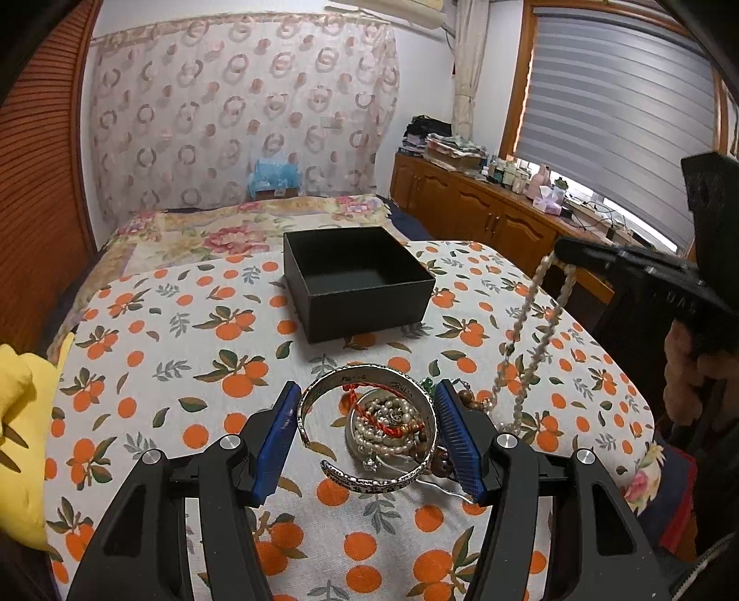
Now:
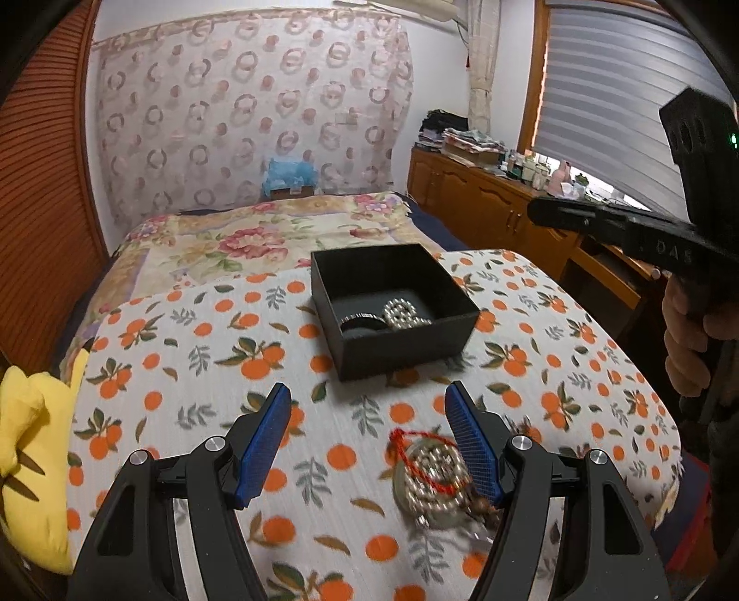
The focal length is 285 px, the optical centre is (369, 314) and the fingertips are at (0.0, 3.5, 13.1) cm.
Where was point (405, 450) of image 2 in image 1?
[358, 400]
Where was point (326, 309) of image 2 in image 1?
[296, 278]
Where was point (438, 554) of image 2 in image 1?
[388, 503]
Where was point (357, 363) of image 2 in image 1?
[318, 322]
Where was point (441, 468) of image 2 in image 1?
[390, 416]
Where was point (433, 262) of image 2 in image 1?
[397, 245]
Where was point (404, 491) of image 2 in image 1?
[354, 434]
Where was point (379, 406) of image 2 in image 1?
[336, 364]
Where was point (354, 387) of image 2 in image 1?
[314, 348]
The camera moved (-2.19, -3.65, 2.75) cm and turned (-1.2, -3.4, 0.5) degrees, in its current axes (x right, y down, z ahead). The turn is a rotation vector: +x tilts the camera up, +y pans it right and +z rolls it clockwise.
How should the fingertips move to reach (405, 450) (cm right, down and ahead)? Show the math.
Match in image 1: (358, 400)
Lens distortion: too large to triangulate
Depth ~ 19.3 cm
Right of the camera ~ 2.7 cm
Down from the camera ~ 10.1 cm
Offset = (right, down, depth) - fingertips = (2.7, 10.1, 19.3) - (0.0, 3.5, 13.1) = (2.7, 6.6, 6.2) cm
If I closed now, would that point be between the fingertips? no
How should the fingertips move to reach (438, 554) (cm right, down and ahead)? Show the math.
Match in image 1: (388, 503)
Lens distortion: too large to triangulate
Depth ~ 13.5 cm
Right of the camera ~ 4.6 cm
Down from the camera ~ 15.9 cm
Offset = (right, down, depth) - fingertips = (4.6, 15.9, 13.5) - (0.0, 3.5, 13.1) = (4.6, 12.4, 0.4) cm
If I closed now, would that point be between the fingertips? no
